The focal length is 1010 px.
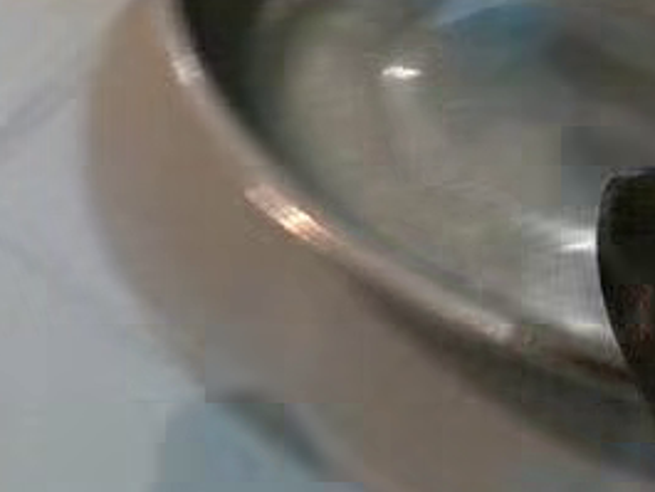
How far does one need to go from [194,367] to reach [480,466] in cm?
4.1

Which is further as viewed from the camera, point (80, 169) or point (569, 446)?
point (80, 169)

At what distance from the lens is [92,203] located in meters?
0.163

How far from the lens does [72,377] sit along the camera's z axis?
0.467 ft

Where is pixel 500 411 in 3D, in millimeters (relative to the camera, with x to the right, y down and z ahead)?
(23, 22, 146)

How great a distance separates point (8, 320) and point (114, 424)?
0.079ft

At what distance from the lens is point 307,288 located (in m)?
0.156

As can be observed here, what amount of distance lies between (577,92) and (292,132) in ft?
0.179

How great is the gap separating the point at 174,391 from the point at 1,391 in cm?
2.4

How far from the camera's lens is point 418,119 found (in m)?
0.181

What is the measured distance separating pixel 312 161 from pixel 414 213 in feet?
0.062

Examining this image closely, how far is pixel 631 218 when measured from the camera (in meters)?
0.100

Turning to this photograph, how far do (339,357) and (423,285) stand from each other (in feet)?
0.084

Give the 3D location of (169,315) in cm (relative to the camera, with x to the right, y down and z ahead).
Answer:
(-2.4, 1.0, 15.1)

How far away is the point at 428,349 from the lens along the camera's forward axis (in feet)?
0.496

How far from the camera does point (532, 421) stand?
14.6cm

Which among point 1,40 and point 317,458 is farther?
point 1,40

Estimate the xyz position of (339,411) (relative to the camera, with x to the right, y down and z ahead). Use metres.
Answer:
(0.001, 0.022, 0.143)

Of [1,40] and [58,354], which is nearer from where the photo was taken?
[58,354]

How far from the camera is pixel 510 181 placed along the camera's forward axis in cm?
17.3

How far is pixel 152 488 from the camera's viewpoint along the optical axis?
13.3cm
